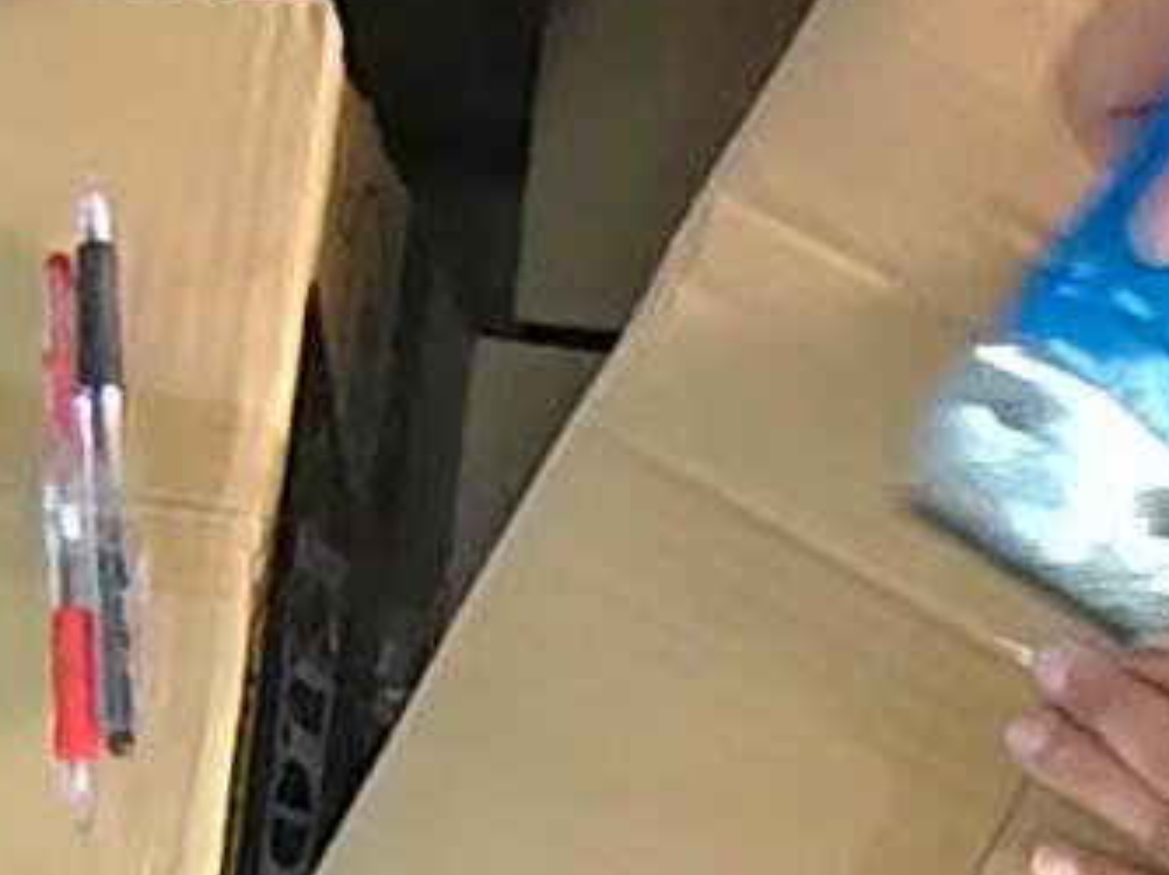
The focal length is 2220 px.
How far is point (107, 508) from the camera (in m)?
0.510
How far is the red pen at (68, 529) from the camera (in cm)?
51.3
